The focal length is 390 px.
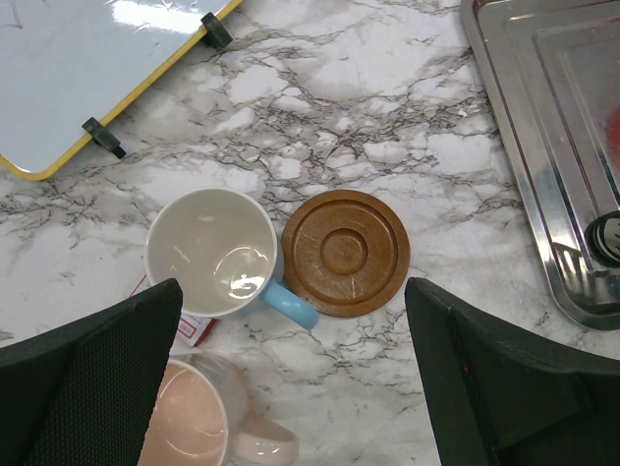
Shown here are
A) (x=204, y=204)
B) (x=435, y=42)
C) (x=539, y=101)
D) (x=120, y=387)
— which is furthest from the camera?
(x=435, y=42)

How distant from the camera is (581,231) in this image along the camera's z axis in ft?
1.07

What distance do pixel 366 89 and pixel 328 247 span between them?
162 mm

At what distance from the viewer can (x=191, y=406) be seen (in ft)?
1.01

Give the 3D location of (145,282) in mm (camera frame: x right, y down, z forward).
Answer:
(-144, 44, 336)

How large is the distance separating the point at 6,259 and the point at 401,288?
1.168ft

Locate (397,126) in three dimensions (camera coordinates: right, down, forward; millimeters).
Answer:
(82, -100, 362)

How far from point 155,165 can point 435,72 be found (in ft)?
0.93

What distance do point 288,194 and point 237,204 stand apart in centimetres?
9.8

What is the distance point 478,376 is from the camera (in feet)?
0.28

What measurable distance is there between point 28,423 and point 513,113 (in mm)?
401

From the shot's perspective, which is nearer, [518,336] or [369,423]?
[518,336]

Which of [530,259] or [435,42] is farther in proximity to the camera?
[435,42]

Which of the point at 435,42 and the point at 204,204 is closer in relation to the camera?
the point at 204,204

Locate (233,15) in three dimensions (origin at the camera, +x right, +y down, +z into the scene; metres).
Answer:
(-0.081, -0.229, 0.406)

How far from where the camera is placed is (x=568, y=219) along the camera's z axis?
0.33 m

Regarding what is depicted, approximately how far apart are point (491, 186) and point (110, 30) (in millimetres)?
367

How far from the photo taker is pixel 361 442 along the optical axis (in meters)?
0.29

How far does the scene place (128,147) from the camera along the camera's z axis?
1.220 ft

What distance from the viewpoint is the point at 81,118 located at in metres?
0.34

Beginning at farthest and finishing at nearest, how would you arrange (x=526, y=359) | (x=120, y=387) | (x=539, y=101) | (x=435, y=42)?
(x=435, y=42), (x=539, y=101), (x=120, y=387), (x=526, y=359)

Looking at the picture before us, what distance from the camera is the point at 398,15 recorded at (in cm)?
39.5

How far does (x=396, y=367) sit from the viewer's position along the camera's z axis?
307mm
